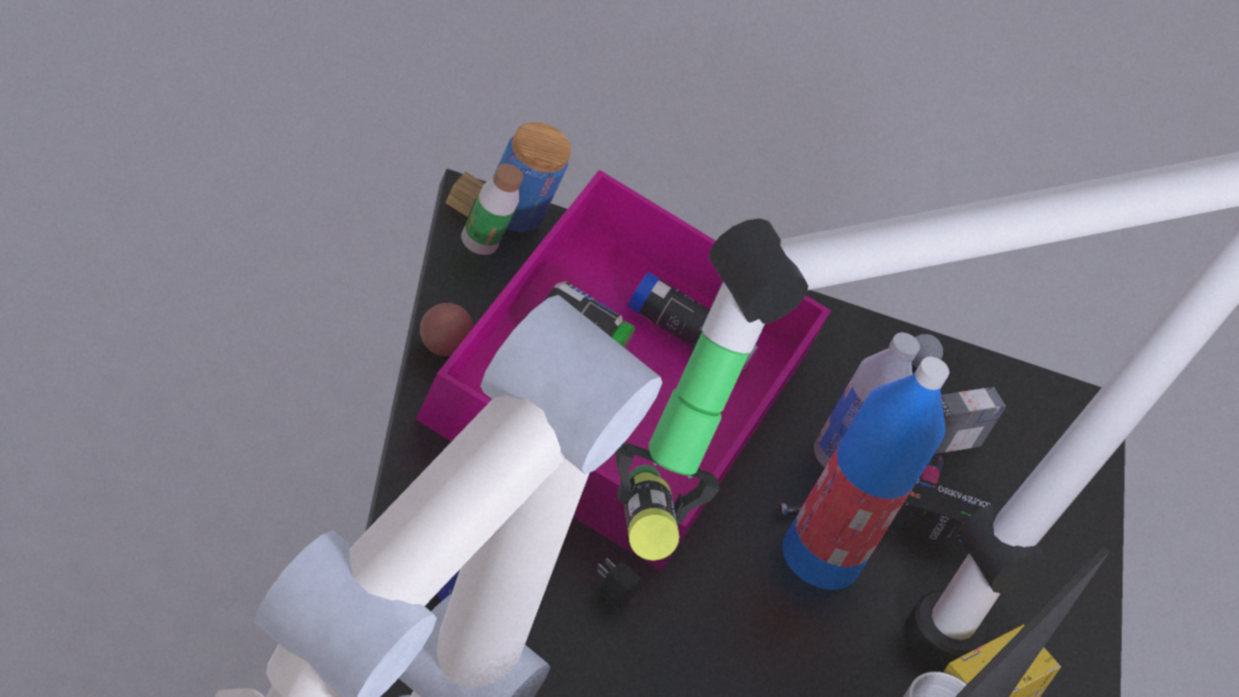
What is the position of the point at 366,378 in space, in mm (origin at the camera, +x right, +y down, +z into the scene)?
(-344, 41, 5052)

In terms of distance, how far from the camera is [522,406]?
9.835 feet

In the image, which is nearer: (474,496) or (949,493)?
(474,496)

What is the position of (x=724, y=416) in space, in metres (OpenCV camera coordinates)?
(0.114, 0.074, 4.026)

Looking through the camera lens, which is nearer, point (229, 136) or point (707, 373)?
point (707, 373)

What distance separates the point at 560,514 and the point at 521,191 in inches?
37.88

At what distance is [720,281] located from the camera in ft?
13.514

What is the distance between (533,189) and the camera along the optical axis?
405.4 cm

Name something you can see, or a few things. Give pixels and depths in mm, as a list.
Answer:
- bolt [786,509]: 3949 mm
- bottle [651,515]: 3329 mm

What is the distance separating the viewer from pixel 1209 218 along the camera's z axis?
5.895 m

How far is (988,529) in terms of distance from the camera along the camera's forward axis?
149.04 inches

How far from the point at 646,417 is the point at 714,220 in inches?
60.70

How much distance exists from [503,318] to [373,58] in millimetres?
1541

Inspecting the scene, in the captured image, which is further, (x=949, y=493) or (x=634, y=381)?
(x=949, y=493)

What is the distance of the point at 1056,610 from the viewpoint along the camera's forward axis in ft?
11.169

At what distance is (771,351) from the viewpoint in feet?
13.508

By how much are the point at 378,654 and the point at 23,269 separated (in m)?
2.122

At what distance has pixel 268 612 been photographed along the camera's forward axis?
3000mm
